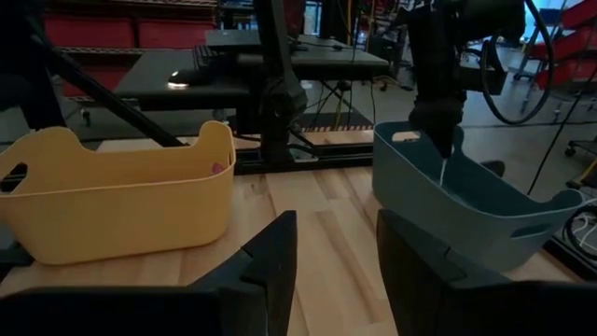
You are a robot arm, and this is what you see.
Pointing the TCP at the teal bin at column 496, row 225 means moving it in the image down.
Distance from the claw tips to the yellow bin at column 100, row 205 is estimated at 0.320 m.
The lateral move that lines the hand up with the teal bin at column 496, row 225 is 0.205 m to the right.
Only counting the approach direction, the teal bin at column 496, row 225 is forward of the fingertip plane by 0.194 m.
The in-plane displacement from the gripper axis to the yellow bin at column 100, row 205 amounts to 0.231 m to the left and 0.098 m down.
